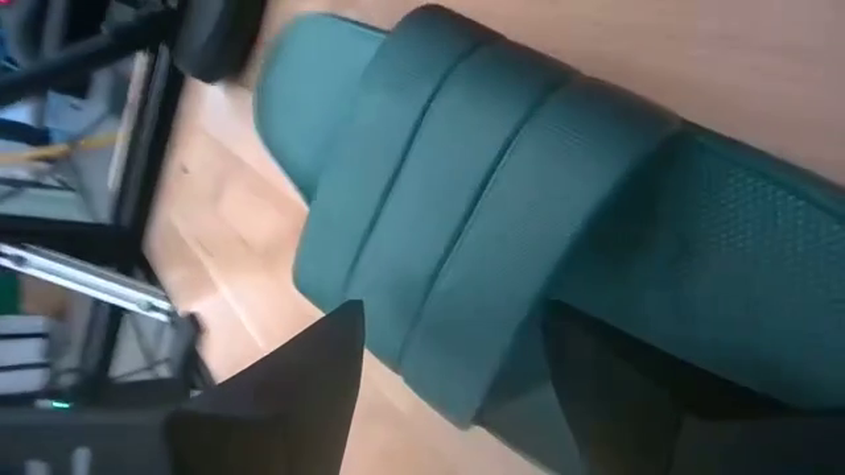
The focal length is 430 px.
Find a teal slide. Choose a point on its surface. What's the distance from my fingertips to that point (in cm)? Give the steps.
Where the fingertips would meet: at (460, 312), depth ≈ 10.9 cm
Teal slide: at (511, 190), depth ≈ 9.8 cm
Forward = object depth - fingertip depth = 9.8 - 10.9 = -1.1 cm
Right of the fingertips ≈ 1.1 cm
Down from the fingertips ≈ -3.0 cm
Straight-line distance = sqrt(forward^2 + right^2 + down^2) = sqrt((-1.1)^2 + 1.1^2 + (-3.0)^2) = 3.4 cm
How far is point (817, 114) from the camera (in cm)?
10.1
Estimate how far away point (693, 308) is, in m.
0.101
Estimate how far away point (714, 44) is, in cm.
11.6
